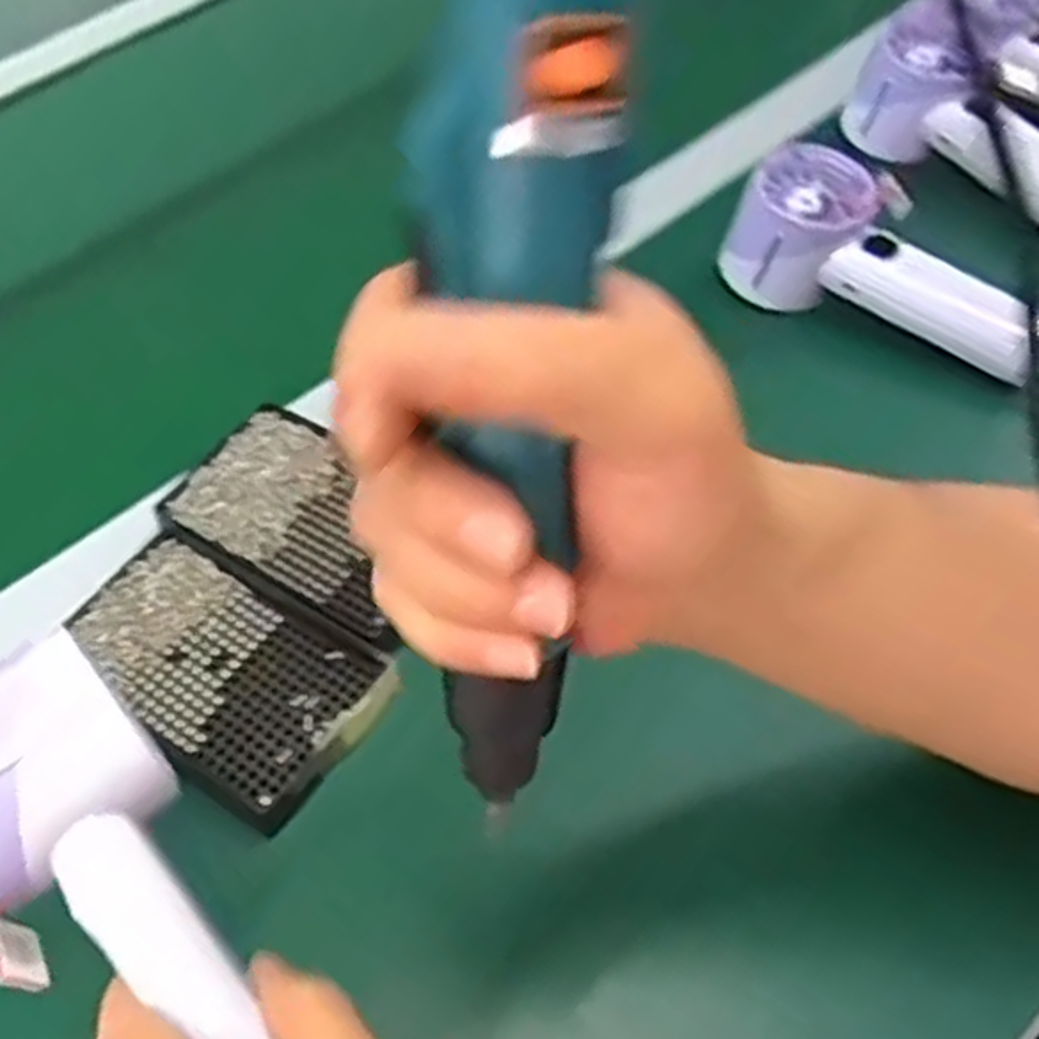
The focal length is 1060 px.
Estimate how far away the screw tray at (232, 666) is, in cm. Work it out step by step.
Endpoints: (101, 585), (343, 759)
True size ~ 13.3 cm
Size in pixels = sqrt((343 - 101)**2 + (759 - 585)**2) = 298 px
Depth = focal length * true size / size in pixels = 1060 * 13.3 / 298 = 47.3 cm
